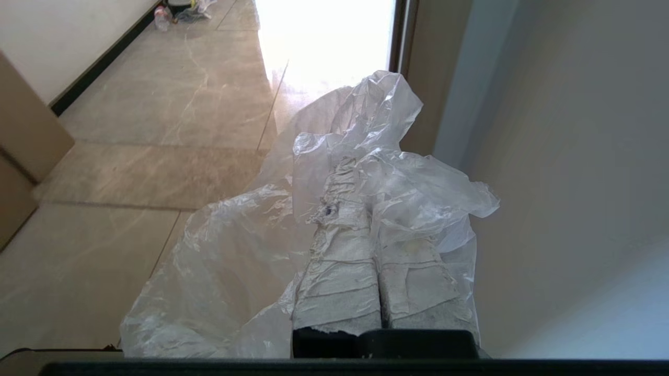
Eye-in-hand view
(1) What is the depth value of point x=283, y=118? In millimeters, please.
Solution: In camera coordinates, point x=283, y=118 has a depth of 1198 mm.
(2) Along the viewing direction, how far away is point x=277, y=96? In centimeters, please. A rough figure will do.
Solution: The distance between the lens and point x=277, y=96 is 125 cm.
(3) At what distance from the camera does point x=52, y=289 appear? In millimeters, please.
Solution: The distance from the camera to point x=52, y=289 is 773 mm.
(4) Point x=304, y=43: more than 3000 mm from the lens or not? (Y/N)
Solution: N
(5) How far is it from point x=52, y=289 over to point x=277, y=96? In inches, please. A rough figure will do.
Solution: The 3D distance between point x=52, y=289 and point x=277, y=96 comes to 34 in.
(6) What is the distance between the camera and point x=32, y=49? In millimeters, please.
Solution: Seen from the camera, point x=32, y=49 lies at a depth of 1112 mm.
